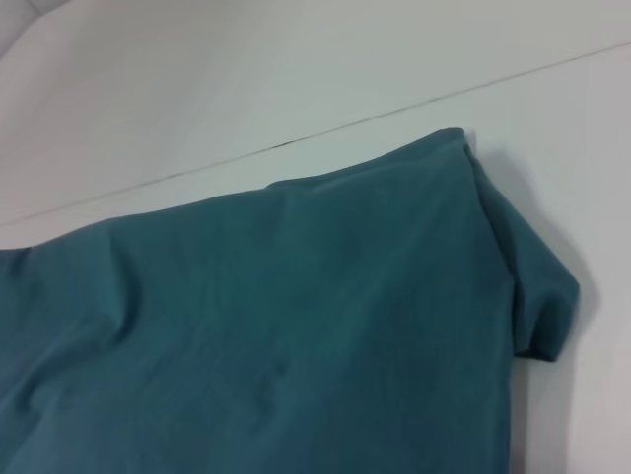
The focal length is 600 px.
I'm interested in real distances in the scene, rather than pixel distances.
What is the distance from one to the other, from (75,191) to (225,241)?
0.868 ft

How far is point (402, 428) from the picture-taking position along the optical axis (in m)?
0.24

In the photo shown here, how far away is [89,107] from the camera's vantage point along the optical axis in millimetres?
684

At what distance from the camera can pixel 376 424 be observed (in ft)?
0.79

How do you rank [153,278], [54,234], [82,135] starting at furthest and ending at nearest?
[82,135] > [54,234] > [153,278]

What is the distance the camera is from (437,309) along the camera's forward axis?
0.839 feet

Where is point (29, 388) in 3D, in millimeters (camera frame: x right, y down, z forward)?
(-179, 91, 370)

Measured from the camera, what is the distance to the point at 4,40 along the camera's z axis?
1066 mm

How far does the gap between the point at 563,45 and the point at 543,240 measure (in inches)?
5.83

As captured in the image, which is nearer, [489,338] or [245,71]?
[489,338]

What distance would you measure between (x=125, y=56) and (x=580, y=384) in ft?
2.20

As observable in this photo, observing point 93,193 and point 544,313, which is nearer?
point 544,313

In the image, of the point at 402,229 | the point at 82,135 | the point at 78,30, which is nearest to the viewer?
the point at 402,229

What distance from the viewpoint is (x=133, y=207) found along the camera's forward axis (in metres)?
0.48

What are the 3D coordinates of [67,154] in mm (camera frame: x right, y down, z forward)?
(-262, -87, 623)

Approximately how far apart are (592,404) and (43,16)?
117.4 centimetres

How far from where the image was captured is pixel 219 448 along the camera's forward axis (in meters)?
0.28

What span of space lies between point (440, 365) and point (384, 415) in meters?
0.03

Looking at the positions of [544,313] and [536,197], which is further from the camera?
[536,197]

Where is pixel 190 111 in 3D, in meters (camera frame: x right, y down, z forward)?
(-0.120, -0.118, 0.552)

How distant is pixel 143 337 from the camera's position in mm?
355

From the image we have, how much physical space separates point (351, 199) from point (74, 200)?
33.1 centimetres

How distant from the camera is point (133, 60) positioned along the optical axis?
2.342 feet
